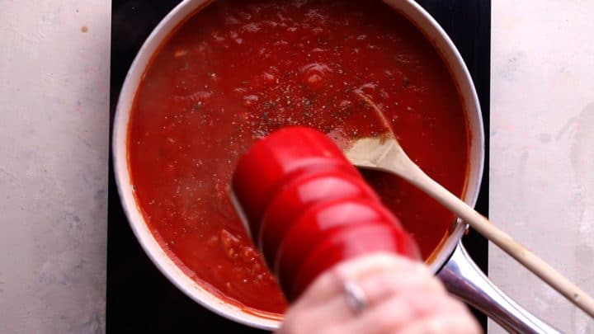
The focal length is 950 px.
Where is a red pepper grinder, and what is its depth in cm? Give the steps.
Location: (311, 208)
Edge pixels: (242, 157), (418, 259)
Apparent size = √((418 − 242)² + (259 − 157)²) = 203 px
True size ≈ 10.5 cm
Depth = focal length × true size ÷ apparent size = 950 × 10.5 ÷ 203 = 49.1 cm
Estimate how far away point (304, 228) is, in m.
0.476
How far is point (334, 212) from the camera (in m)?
0.475
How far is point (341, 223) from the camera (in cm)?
47.0
